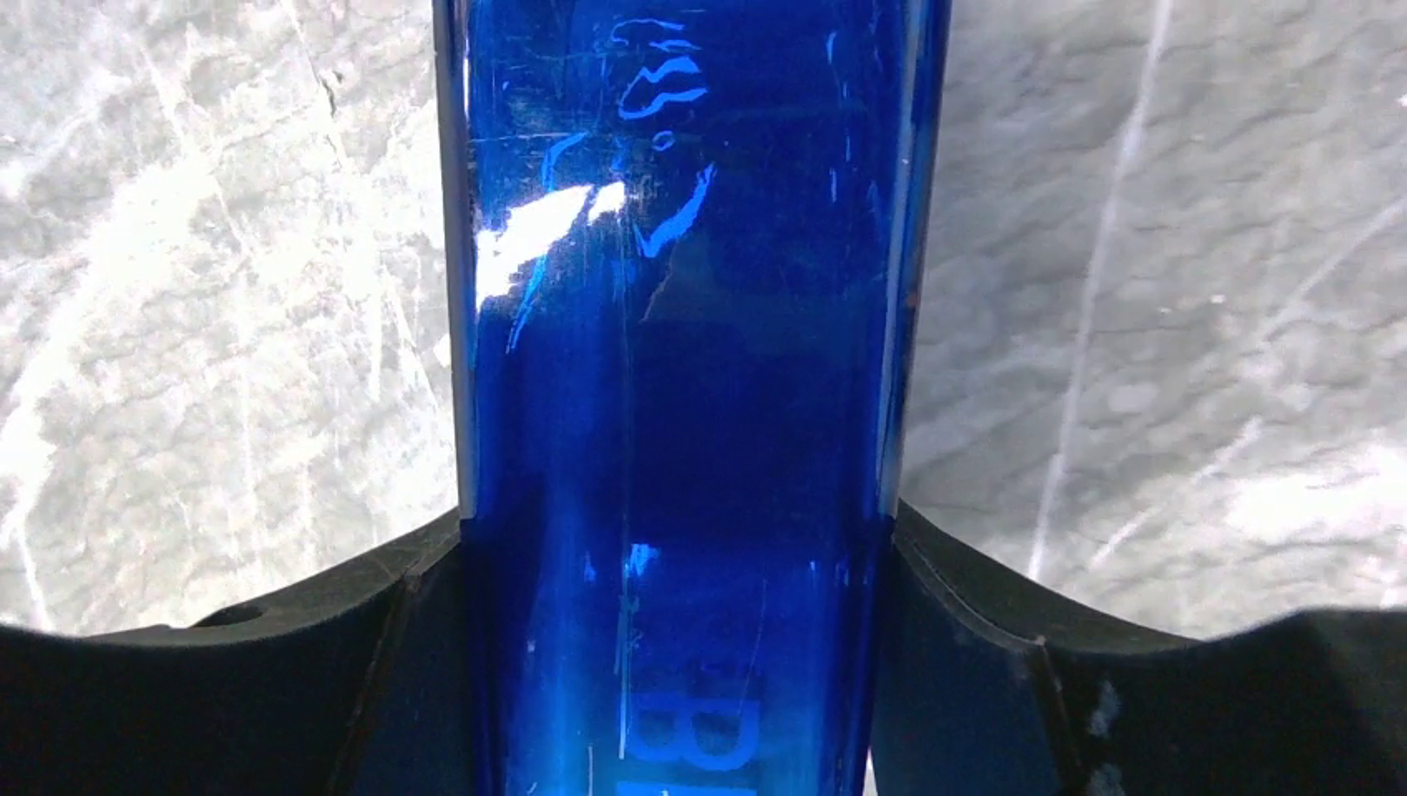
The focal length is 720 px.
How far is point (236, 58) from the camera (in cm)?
15.7
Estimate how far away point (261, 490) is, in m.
0.181
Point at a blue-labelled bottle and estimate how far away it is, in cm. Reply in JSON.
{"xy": [686, 141], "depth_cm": 8.8}
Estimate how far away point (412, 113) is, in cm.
15.6
